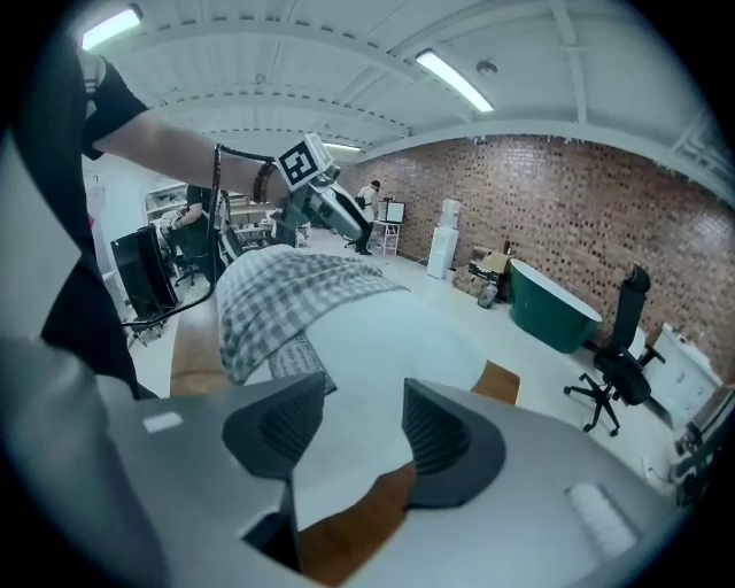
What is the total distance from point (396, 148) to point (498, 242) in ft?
9.95

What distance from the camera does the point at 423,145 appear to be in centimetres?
276.2

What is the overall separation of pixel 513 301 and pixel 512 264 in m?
0.45

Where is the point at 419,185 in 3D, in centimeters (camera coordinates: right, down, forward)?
(111.0, -211.1, 309.3)

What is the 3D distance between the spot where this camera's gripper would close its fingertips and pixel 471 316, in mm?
2171

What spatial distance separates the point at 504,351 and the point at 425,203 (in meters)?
2.88

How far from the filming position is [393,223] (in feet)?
11.56

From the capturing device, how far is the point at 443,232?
8.242ft

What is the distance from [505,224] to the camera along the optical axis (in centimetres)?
201.7

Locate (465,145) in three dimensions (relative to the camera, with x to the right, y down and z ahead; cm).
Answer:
(167.0, -240.2, 213.0)

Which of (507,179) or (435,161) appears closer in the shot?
(507,179)

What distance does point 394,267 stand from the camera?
3201 mm

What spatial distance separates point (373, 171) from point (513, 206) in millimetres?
3491

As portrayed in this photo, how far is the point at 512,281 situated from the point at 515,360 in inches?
39.11

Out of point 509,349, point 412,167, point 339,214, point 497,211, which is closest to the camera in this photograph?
point 339,214

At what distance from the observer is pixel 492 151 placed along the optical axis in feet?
6.04

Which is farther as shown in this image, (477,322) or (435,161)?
(435,161)

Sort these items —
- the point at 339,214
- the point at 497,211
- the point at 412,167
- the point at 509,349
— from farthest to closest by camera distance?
1. the point at 412,167
2. the point at 497,211
3. the point at 509,349
4. the point at 339,214

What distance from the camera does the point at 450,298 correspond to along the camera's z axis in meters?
2.23

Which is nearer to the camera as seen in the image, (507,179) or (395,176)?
(507,179)

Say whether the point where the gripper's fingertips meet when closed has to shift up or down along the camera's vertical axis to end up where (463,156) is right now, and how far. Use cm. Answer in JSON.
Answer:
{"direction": "up", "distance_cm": 227.7}

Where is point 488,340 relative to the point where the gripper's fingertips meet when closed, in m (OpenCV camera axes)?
(1.237, 0.434, 1.374)

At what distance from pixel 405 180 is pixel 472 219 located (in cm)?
174.3

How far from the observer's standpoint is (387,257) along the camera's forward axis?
3.67 metres

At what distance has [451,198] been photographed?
8.618 ft

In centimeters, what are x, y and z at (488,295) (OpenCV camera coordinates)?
(161.0, 5.8, 198.2)
